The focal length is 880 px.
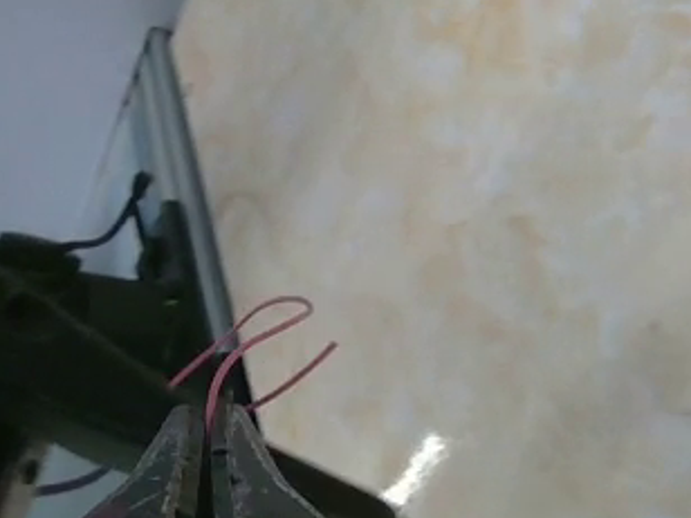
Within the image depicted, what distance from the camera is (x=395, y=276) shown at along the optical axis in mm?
335

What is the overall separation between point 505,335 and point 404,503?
0.239 ft

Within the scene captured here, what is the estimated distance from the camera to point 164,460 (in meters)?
0.110

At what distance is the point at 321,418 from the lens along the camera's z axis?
0.364 m

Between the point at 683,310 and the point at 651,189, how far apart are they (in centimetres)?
3.4

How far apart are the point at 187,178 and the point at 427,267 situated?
286 mm

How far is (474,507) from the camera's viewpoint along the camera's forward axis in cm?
27.2

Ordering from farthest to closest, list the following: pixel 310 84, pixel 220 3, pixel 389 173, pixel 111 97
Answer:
pixel 111 97, pixel 220 3, pixel 310 84, pixel 389 173

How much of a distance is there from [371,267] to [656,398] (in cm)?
14.8

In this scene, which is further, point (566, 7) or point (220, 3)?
point (220, 3)

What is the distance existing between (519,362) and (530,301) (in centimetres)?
1.8

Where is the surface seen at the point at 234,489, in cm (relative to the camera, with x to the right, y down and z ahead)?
(-1.3, 2.7, 10.1)

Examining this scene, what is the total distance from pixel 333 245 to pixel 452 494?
0.442 feet

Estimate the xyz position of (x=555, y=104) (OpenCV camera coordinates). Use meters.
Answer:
(0.062, -0.046, 0.276)

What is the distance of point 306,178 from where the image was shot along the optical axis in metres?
0.418

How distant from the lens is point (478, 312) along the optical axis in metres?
0.289

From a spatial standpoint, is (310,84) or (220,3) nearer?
(310,84)

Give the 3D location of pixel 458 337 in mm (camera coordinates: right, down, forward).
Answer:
(36, 26, 294)

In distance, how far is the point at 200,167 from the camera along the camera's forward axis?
1.841 feet

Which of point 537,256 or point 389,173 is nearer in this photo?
point 537,256

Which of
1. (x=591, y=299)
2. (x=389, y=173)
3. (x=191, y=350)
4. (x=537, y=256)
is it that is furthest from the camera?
(x=191, y=350)

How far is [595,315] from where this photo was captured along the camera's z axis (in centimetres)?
24.5

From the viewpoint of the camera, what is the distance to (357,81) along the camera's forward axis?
38.9cm
